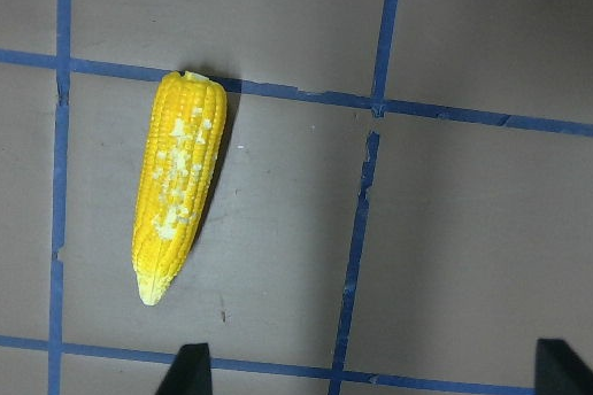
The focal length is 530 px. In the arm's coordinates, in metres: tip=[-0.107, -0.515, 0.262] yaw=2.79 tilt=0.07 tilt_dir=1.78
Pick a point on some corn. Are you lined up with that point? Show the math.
Corn: at (190, 103)
Spot straight below the gripper: (331, 177)
Gap right in the picture ≈ -0.096 m
Gap up in the picture ≈ 0.064 m
Picture right, in the arm's axes = (cos(yaw), sin(yaw)) = (cos(2.79), sin(2.79)) = (-0.939, 0.344)
Picture up, in the arm's axes = (-sin(yaw), cos(yaw)) = (-0.344, -0.939)
Move = gap right × picture right + gap up × picture up = -0.096 × (-0.939, 0.344) + 0.064 × (-0.344, -0.939) = (0.068, -0.093) m
Goal = tip + move = (-0.107, -0.515) + (0.068, -0.093) = (-0.039, -0.608) m
Length of the move = √(0.068² + (-0.093)²) = 0.115 m
Lined up (within 0.02 m)? 0.115 ≥ 0.02, so no
